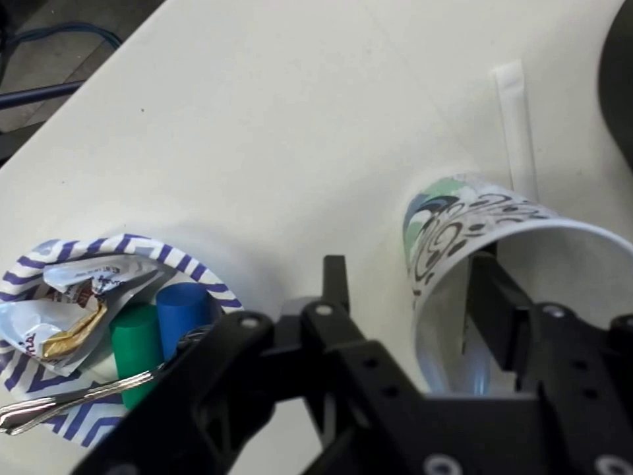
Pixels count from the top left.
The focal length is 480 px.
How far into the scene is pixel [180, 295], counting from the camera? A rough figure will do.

Roughly 28 centimetres.

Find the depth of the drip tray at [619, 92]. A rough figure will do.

23 centimetres or so.

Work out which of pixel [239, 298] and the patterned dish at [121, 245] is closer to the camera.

It's the patterned dish at [121, 245].

